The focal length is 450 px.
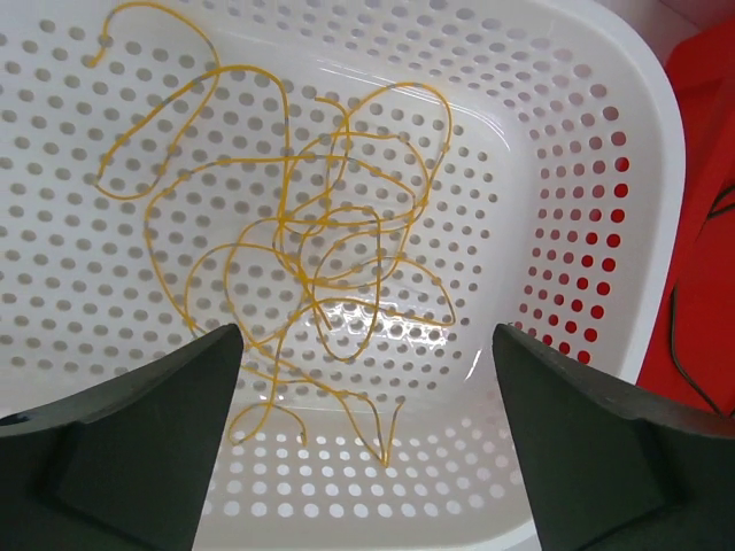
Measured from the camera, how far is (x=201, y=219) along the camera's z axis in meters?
0.23

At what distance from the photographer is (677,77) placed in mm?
245

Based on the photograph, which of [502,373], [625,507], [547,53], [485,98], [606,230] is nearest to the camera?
[625,507]

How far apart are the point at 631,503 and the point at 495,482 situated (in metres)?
0.17

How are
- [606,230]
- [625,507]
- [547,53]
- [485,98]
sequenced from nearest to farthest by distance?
[625,507] → [547,53] → [606,230] → [485,98]

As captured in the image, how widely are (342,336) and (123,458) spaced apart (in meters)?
0.18

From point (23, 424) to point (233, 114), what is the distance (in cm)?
18.6

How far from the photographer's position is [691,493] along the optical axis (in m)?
0.06

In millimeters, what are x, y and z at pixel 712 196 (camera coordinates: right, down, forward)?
(158, -40, 206)

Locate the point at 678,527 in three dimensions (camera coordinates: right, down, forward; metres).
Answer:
(0.044, 0.035, 0.064)

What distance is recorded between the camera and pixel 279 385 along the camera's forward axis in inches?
9.87

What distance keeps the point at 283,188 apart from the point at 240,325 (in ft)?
0.25

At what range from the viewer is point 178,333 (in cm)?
23.4

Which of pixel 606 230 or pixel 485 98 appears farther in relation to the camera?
pixel 485 98

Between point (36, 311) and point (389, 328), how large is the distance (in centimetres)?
18.0

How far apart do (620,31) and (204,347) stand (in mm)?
189

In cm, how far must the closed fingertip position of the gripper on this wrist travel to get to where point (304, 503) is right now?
10.4

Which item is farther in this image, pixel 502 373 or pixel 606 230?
pixel 606 230

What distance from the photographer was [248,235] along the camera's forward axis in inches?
9.20

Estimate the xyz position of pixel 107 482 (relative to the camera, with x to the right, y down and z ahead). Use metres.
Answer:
(-0.044, 0.034, 0.075)

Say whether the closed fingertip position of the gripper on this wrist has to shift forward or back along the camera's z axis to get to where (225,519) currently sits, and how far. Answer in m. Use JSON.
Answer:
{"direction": "forward", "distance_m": 0.038}

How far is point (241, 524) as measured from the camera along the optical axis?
18.7 cm

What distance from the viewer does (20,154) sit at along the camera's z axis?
20.7 cm

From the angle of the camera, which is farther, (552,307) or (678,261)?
(552,307)

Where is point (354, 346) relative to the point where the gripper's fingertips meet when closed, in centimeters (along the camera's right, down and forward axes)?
(-0.8, 1.9, 10.7)

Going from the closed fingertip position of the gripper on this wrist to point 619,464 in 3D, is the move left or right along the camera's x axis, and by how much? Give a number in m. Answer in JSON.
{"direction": "right", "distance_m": 0.043}

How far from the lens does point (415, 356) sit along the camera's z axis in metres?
0.27
